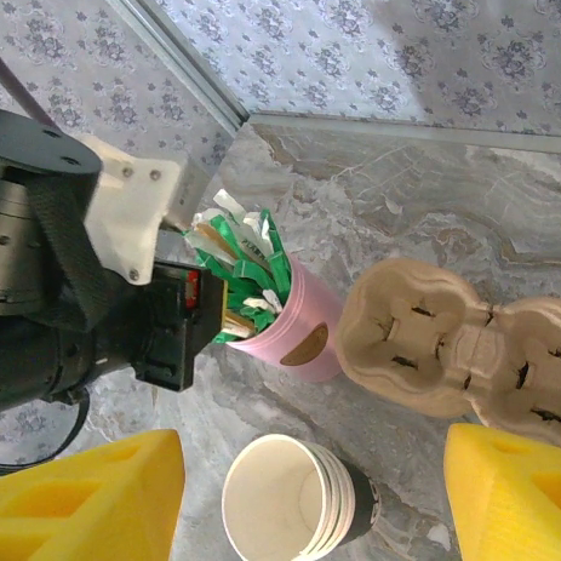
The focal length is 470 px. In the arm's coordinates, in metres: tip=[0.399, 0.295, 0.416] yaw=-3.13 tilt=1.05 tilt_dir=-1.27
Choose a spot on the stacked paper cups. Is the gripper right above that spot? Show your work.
Stacked paper cups: at (285, 505)
Going straight down, the gripper lands at: (528, 524)
Error right in the picture ≈ -0.188 m
Error up in the picture ≈ 0.019 m
Picture right, in the arm's axes = (cos(yaw), sin(yaw)) = (cos(-3.13), sin(-3.13)) = (-1.000, -0.012)
Picture up, in the arm's axes = (-sin(yaw), cos(yaw)) = (0.012, -1.000)
Move = error right · picture right + error up · picture up = -0.188 · (-1.000, -0.012) + 0.019 · (0.012, -1.000) = (0.188, -0.017) m
Target = tip + move = (0.399, 0.295) + (0.188, -0.017) = (0.587, 0.278) m
Distance to move = √(0.188² + (-0.017)²) = 0.189 m
Lined up (within 0.02 m)? 0.189 ≥ 0.02, so no
